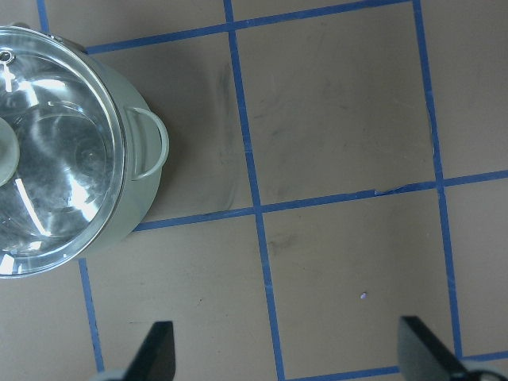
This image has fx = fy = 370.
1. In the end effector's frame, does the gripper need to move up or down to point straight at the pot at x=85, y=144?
up
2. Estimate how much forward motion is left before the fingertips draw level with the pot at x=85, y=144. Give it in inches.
~11.1 in
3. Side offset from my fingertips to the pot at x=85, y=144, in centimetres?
left: 21.4 cm
